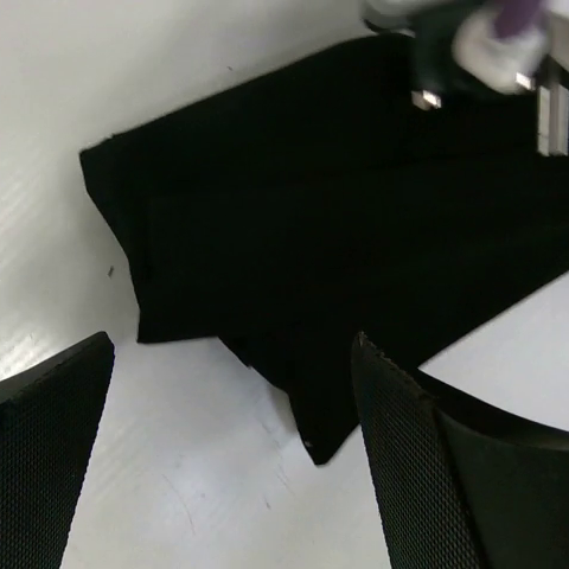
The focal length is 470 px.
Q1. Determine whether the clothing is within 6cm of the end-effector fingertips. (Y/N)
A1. N

